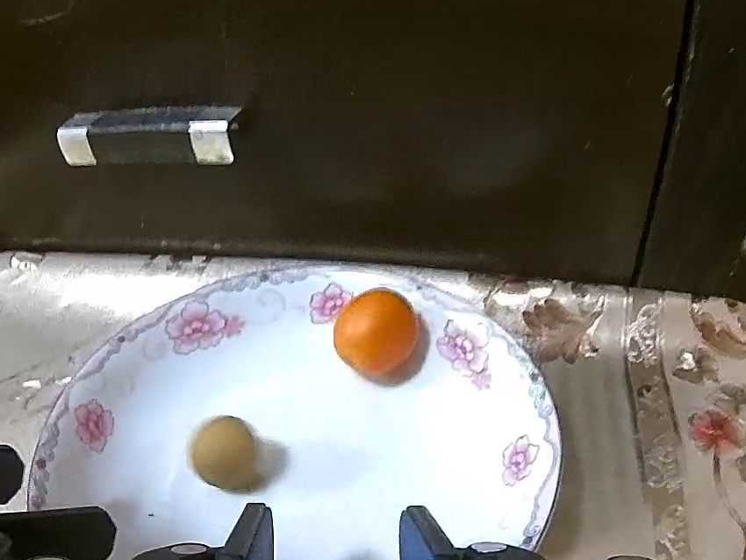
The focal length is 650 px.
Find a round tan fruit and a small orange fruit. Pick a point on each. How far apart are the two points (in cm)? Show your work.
Round tan fruit: pixel (225, 453), depth ≈ 23.0 cm
Small orange fruit: pixel (377, 329), depth ≈ 24.8 cm
Difference across the image ≈ 7.2 cm
Depth difference = 24.8 - 23.0 = 1.8 cm
Total distance = sqrt(difference across the image^2 + depth difference^2) = sqrt(7.2^2 + 1.8^2) = 7.4 cm
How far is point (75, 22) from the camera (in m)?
0.25
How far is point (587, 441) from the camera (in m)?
0.24
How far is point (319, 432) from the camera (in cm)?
25.0
